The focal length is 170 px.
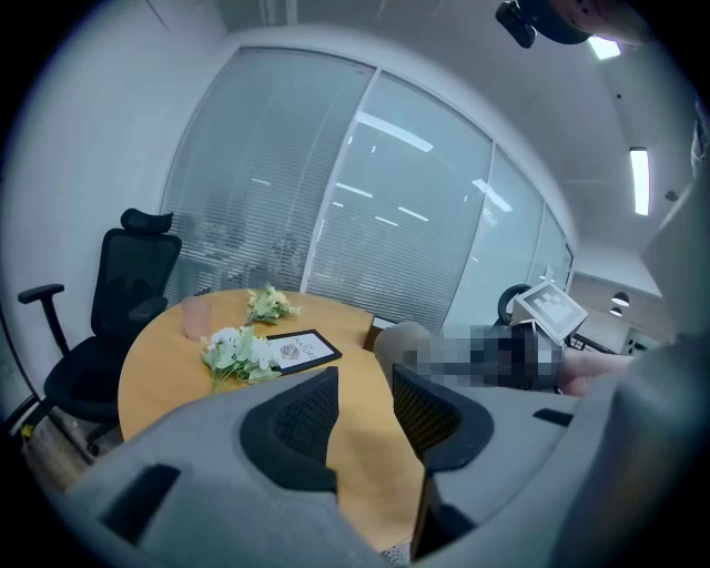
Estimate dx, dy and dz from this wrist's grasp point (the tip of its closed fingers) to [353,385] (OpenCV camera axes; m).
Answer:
(-0.027, 0.205, 0.273)

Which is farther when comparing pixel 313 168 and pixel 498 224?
pixel 498 224

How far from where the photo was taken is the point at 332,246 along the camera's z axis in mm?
936

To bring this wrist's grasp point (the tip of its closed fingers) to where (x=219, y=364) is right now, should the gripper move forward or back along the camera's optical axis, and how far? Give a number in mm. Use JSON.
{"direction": "forward", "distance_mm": 128}

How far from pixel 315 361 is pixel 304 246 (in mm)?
681

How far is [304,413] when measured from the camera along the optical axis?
0.069 m

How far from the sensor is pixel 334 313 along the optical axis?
0.799m

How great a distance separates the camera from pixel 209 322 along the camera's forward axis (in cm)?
34.2

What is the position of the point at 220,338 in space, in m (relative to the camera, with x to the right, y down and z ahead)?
(-0.295, 0.118, 0.282)

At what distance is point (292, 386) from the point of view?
7.7 cm

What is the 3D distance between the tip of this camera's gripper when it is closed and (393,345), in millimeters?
78

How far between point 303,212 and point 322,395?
0.958m

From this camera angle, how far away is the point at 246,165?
0.732 metres

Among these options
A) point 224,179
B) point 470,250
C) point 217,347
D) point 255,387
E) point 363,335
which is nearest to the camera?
point 255,387

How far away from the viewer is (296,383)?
3.24 inches

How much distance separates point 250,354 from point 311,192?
872mm

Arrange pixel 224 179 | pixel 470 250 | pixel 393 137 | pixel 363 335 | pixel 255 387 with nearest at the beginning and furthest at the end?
pixel 255 387 < pixel 363 335 < pixel 224 179 < pixel 393 137 < pixel 470 250

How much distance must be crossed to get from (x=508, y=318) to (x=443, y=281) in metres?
0.682

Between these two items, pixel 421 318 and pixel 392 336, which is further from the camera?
pixel 421 318

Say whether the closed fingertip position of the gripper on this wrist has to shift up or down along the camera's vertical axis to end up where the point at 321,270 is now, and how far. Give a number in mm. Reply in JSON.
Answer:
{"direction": "up", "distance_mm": 128}

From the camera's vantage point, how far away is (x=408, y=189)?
93.6 centimetres

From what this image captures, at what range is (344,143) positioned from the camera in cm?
80.0

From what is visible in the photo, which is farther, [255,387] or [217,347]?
[217,347]

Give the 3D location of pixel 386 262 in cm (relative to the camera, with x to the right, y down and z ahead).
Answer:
(15.9, -12.7, 101.7)

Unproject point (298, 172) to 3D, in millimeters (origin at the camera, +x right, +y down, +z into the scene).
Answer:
(-346, -621, 810)

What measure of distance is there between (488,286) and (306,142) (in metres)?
1.712

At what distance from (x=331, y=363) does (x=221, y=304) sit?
1.517ft
